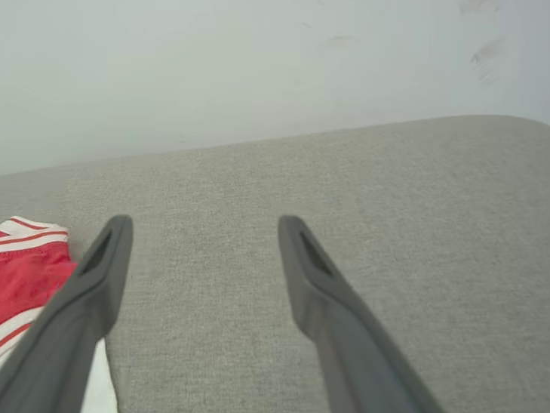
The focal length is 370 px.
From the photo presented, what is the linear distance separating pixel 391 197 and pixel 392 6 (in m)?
0.34

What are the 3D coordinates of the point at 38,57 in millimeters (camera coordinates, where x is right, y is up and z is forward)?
(-369, 236, 516)

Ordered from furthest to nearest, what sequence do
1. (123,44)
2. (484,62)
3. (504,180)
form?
1. (484,62)
2. (123,44)
3. (504,180)

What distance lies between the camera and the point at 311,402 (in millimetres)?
207

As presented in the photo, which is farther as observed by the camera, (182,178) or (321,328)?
(182,178)

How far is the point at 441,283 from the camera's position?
0.885 ft

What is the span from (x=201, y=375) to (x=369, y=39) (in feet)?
1.72

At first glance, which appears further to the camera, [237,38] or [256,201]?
[237,38]

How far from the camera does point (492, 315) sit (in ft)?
0.82

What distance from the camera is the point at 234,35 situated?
1.768 feet

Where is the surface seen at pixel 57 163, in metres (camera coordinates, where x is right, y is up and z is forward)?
(-0.401, 0.081, 0.622)

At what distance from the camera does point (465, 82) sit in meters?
0.62

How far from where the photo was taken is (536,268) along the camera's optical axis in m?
0.28

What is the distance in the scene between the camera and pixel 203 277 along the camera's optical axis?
272 mm

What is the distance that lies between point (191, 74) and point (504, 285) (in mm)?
481

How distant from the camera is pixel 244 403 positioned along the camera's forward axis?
206mm

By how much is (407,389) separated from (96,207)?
35.5 centimetres

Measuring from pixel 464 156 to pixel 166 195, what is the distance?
29.8 cm

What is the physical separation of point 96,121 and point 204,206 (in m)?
0.37

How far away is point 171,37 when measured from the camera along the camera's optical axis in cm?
52.8

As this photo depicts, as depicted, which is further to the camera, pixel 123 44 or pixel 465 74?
pixel 465 74

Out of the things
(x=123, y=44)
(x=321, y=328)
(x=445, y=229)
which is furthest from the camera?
(x=123, y=44)

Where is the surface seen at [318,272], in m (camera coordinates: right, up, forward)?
(0.010, -0.015, 0.089)
